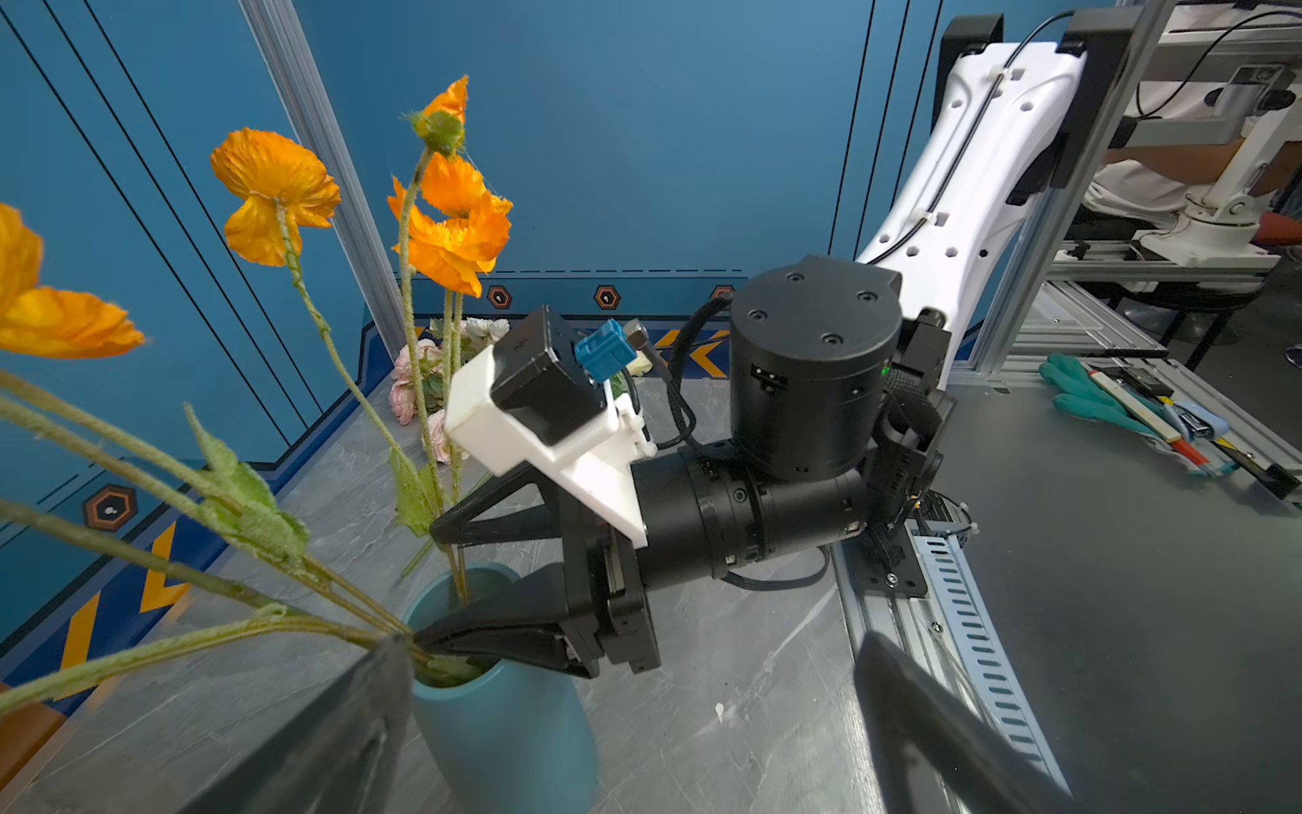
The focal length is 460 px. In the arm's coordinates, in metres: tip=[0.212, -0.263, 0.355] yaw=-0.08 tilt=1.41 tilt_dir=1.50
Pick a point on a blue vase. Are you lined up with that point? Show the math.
Blue vase: at (504, 727)
Where the gripper would land, going straight down: below the image
Offset right in the image ≈ -0.078 m
Offset up in the image ≈ 0.052 m
Image right, in the arm's axes = (cos(yaw), sin(yaw)) = (cos(-0.08), sin(-0.08)) = (0.997, -0.080)
Image up, in the arm's axes = (-sin(yaw), cos(yaw)) = (0.080, 0.997)
Move = offset right × image right + offset up × image up = -0.078 × (0.997, -0.080) + 0.052 × (0.080, 0.997) = (-0.074, 0.058) m
New position = tip + move = (0.212, -0.263) + (-0.074, 0.058) = (0.138, -0.205) m
Length of the move = √((-0.074)² + 0.058²) = 0.094 m
Lined up (within 0.02 m)? 0.094 ≥ 0.02, so no
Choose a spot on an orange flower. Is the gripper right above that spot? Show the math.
Orange flower: at (264, 184)
Where the gripper would land, going straight down: below the image
Offset right in the image ≈ -0.162 m
Offset up in the image ≈ 0.178 m
Image right, in the arm's axes = (cos(yaw), sin(yaw)) = (cos(-0.08), sin(-0.08)) = (0.997, -0.080)
Image up, in the arm's axes = (-sin(yaw), cos(yaw)) = (0.080, 0.997)
Move = offset right × image right + offset up × image up = -0.162 × (0.997, -0.080) + 0.178 × (0.080, 0.997) = (-0.147, 0.190) m
New position = tip + move = (0.212, -0.263) + (-0.147, 0.190) = (0.065, -0.073) m
Length of the move = √((-0.147)² + 0.190²) = 0.240 m
Lined up (within 0.02 m)? 0.240 ≥ 0.02, so no
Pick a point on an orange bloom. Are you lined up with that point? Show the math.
Orange bloom: at (454, 249)
Where the gripper would land, going straight down: below the image
Offset right in the image ≈ -0.081 m
Offset up in the image ≈ 0.170 m
Image right, in the arm's axes = (cos(yaw), sin(yaw)) = (cos(-0.08), sin(-0.08)) = (0.997, -0.080)
Image up, in the arm's axes = (-sin(yaw), cos(yaw)) = (0.080, 0.997)
Move = offset right × image right + offset up × image up = -0.081 × (0.997, -0.080) + 0.170 × (0.080, 0.997) = (-0.067, 0.176) m
New position = tip + move = (0.212, -0.263) + (-0.067, 0.176) = (0.145, -0.087) m
Length of the move = √((-0.067)² + 0.176²) = 0.188 m
Lined up (within 0.02 m)? 0.188 ≥ 0.02, so no
